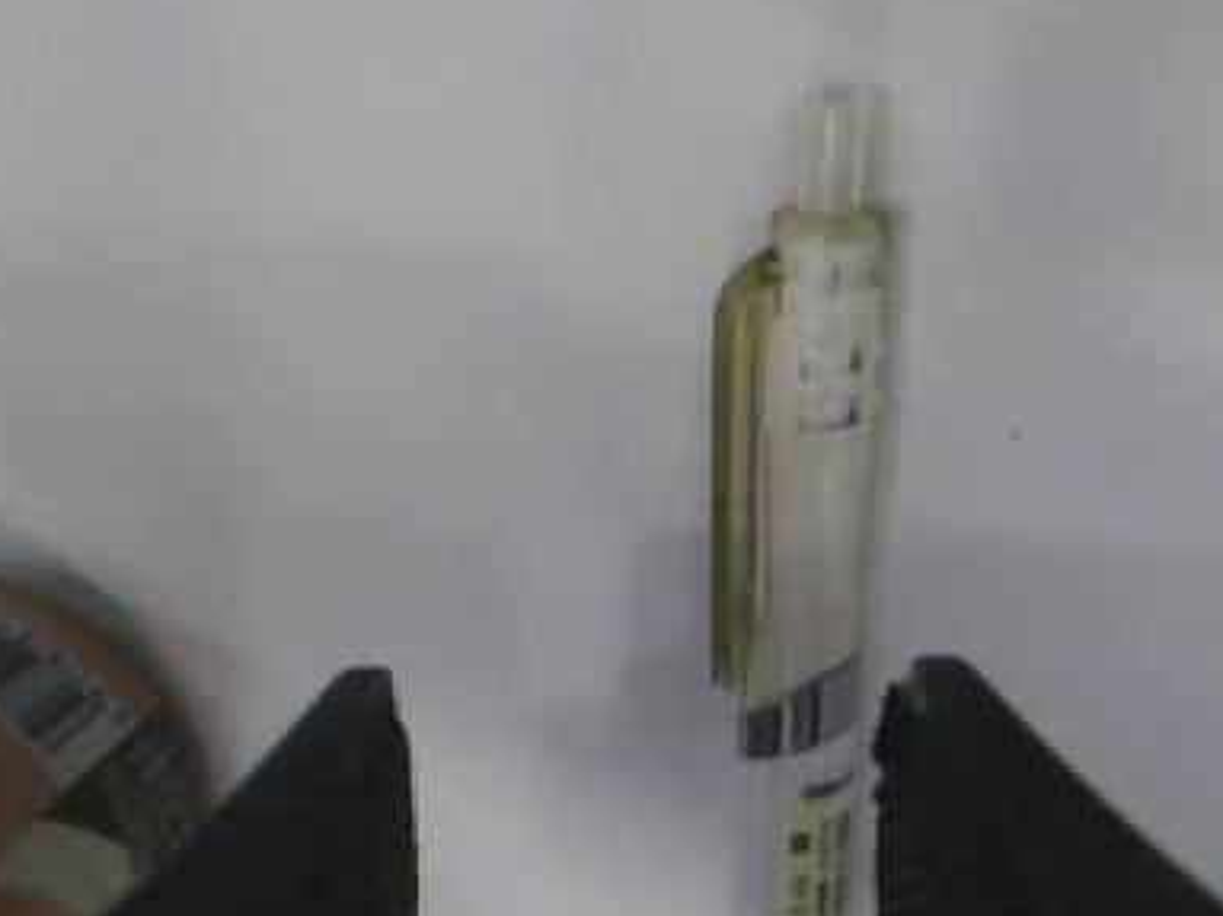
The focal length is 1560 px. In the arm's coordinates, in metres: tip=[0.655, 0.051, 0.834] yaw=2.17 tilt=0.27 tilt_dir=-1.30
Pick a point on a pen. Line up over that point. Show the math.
Pen: at (803, 601)
Spot straight below the gripper: (708, 548)
Offset right in the picture ≈ 0.010 m
Offset up in the picture ≈ -0.003 m
Picture right, in the arm's axes = (cos(yaw), sin(yaw)) = (cos(2.17), sin(2.17)) = (-0.564, 0.826)
Picture up, in the arm's axes = (-sin(yaw), cos(yaw)) = (-0.826, -0.564)
Move = offset right × picture right + offset up × picture up = 0.010 × (-0.564, 0.826) + (-0.003) × (-0.826, -0.564) = (-0.003, 0.010) m
Goal = tip + move = (0.655, 0.051) + (-0.003, 0.010) = (0.652, 0.061) m
Distance to move = √((-0.003)² + 0.010²) = 0.010 m
Lined up already (within 0.02 m)? 0.010 < 0.02, so yes
